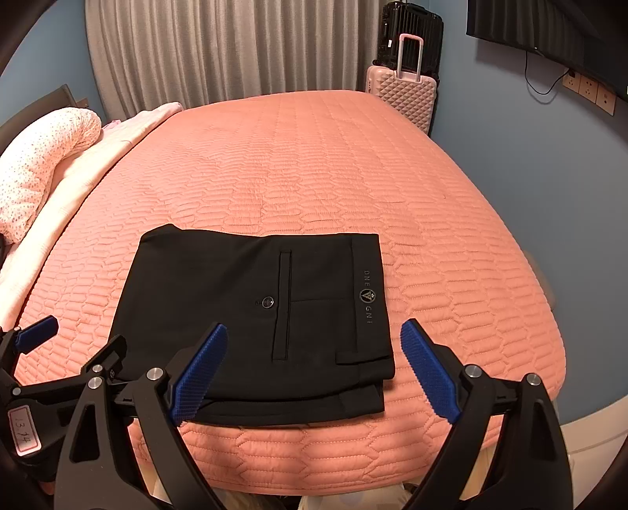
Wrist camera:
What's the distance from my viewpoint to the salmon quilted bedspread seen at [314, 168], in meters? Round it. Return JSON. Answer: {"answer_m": 0.45}
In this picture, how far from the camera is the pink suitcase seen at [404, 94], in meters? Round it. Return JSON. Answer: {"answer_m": 1.08}
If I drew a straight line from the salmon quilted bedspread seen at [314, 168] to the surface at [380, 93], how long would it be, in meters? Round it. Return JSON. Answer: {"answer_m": 1.06}
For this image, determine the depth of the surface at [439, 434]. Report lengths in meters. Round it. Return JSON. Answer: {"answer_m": 0.16}
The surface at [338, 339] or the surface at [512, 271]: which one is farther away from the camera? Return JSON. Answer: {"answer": "surface at [512, 271]"}
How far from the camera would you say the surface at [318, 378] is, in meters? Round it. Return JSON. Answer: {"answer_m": 0.18}
